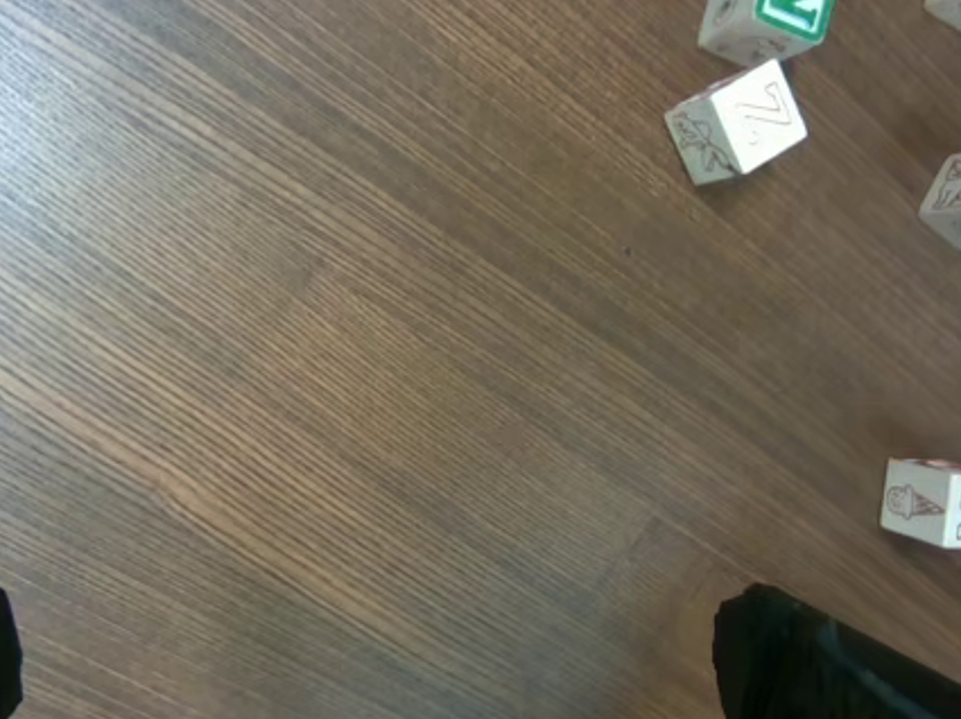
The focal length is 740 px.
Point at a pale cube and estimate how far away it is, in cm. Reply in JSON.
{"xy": [948, 500], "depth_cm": 28.4}
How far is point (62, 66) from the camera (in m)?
0.233
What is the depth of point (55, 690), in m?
0.248
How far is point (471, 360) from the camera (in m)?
0.269
